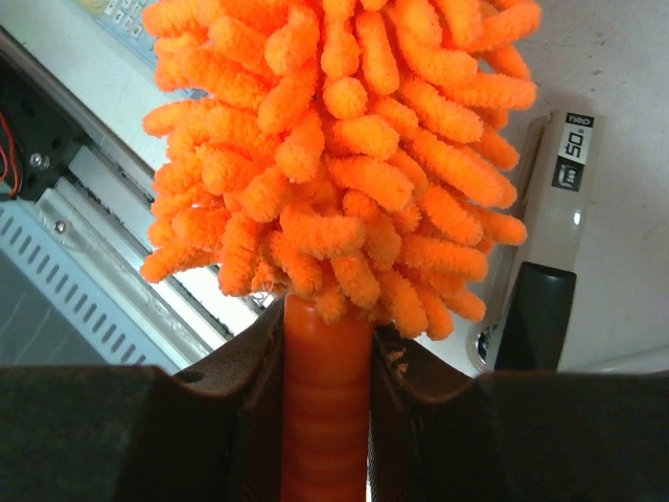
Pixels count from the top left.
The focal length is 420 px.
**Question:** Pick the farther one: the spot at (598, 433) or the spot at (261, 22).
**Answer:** The spot at (261, 22)

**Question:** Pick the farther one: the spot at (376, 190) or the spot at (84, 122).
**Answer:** The spot at (84, 122)

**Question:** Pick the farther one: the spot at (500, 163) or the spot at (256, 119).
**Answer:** The spot at (500, 163)

